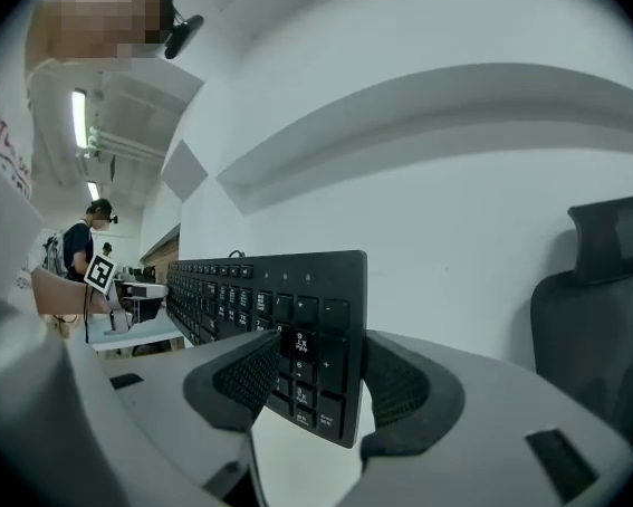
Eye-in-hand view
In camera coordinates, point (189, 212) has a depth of 72.9cm.
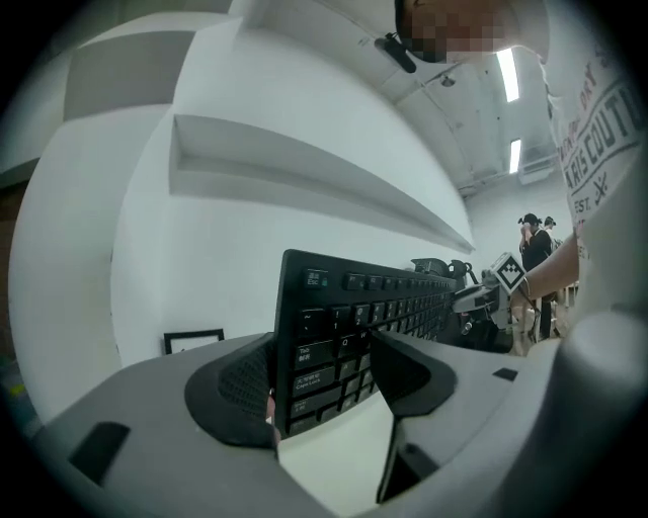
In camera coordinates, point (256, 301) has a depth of 40.1cm.
